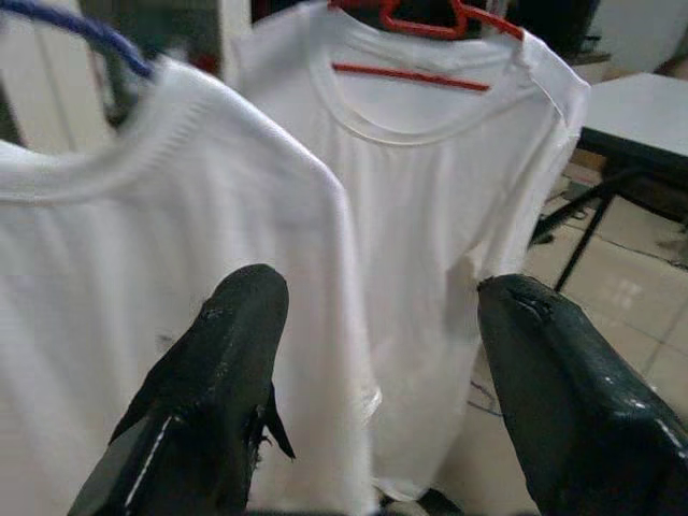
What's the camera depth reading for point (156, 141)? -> 197 mm
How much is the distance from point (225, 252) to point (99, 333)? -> 98 mm
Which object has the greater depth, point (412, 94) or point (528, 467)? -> point (412, 94)
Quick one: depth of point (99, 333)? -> 257 mm
